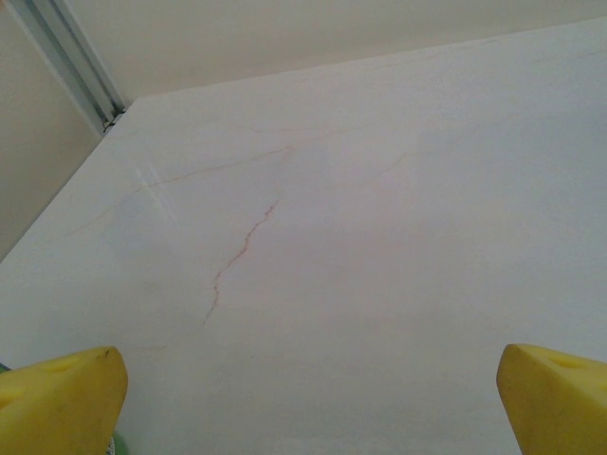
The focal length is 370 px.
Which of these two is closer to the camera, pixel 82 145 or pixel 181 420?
pixel 181 420

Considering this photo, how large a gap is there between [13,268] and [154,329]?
147mm

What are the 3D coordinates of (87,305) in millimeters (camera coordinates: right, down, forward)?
(-133, 49, 228)

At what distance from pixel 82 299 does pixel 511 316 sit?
9.57 inches

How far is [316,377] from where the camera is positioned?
0.167 meters

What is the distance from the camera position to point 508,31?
38.6cm

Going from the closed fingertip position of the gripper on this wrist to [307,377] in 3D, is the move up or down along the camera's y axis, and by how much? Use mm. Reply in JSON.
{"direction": "down", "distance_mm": 33}

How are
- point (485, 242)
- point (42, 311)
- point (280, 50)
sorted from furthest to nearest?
point (280, 50), point (42, 311), point (485, 242)

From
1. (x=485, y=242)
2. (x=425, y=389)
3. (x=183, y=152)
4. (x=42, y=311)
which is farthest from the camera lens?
(x=183, y=152)

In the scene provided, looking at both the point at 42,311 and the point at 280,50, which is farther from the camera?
the point at 280,50

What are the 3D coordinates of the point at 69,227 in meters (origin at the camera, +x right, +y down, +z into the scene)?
(-0.184, 0.001, 0.291)

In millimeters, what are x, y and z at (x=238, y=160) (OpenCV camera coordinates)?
(-54, -54, 306)

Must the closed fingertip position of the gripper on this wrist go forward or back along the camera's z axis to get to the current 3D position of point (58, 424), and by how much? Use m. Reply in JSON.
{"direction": "back", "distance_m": 0.022}

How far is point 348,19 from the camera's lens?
395 mm

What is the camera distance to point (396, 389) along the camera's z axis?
157mm

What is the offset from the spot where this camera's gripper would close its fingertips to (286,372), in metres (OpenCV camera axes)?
(-0.009, 0.032, 0.079)

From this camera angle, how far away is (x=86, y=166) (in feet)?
1.170

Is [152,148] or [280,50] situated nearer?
[152,148]

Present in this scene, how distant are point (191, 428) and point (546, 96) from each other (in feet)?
1.058

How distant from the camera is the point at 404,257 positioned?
0.204 metres

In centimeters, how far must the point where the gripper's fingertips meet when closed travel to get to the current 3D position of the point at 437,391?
8.6

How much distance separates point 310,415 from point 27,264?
9.41 inches

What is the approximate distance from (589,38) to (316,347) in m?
0.365

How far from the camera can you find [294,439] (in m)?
0.151

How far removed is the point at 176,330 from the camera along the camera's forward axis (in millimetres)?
202

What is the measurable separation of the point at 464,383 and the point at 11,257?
1.040 ft

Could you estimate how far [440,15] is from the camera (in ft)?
1.264
